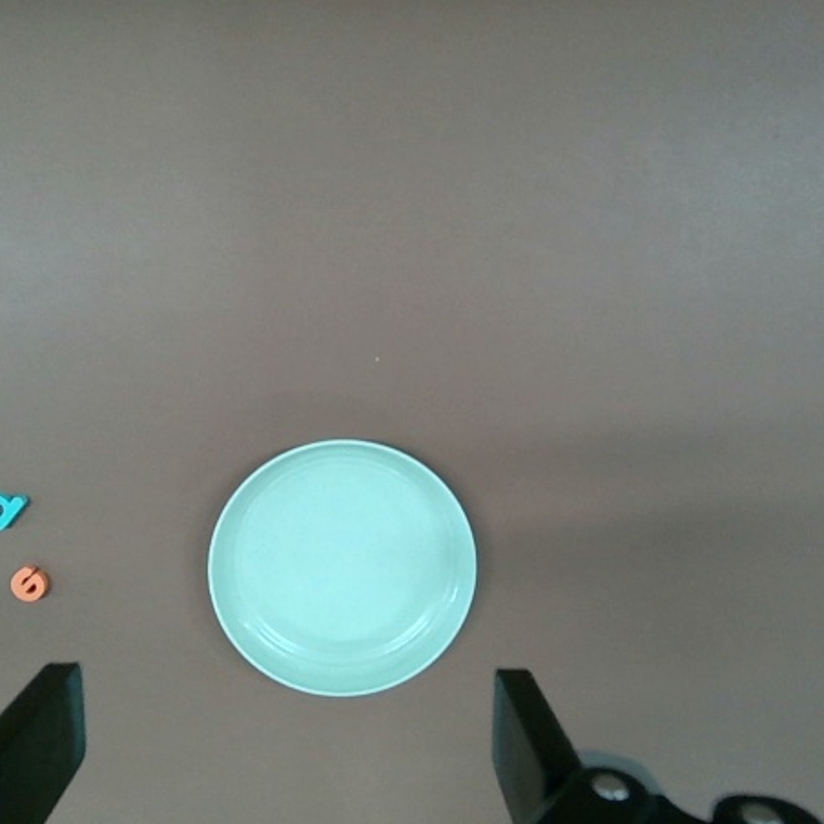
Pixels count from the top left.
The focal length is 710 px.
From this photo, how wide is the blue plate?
around 19.9cm
